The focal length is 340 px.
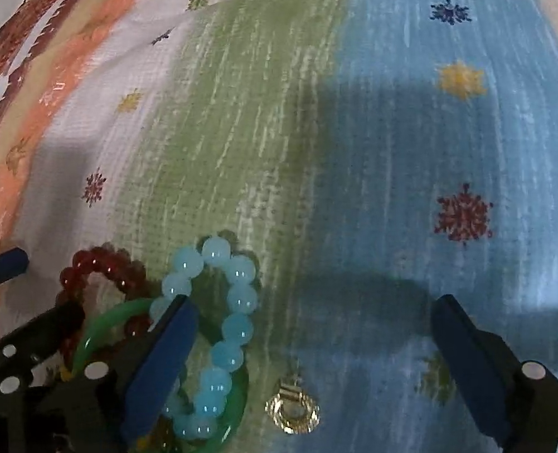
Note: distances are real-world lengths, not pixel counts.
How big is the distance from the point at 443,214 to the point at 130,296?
138 millimetres

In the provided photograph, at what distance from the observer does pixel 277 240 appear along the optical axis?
0.13m

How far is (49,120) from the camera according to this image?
0.769 ft

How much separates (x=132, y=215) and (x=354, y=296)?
0.12 metres

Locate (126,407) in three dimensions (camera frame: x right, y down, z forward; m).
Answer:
(-0.035, 0.041, 0.064)

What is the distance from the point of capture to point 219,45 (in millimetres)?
189

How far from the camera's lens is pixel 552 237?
96mm

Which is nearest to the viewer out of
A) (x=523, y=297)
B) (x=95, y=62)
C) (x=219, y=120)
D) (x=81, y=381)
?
(x=81, y=381)

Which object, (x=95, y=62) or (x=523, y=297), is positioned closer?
(x=523, y=297)

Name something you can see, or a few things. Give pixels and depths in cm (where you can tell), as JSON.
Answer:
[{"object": "striped woven cloth", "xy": [455, 102], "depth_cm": 12.5}, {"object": "translucent green bangle", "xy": [227, 436]}, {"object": "pale-blue glass-bead bracelet", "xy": [227, 342]}]

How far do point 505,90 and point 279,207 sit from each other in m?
0.11

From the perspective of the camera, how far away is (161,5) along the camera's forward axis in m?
0.24

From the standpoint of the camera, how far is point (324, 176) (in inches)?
5.35

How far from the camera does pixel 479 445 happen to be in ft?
0.28

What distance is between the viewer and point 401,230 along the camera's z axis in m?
0.12

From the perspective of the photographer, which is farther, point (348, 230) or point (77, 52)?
point (77, 52)

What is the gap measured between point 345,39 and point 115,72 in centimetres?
17.3

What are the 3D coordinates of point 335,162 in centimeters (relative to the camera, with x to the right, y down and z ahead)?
(2.3, -2.6, 13.6)
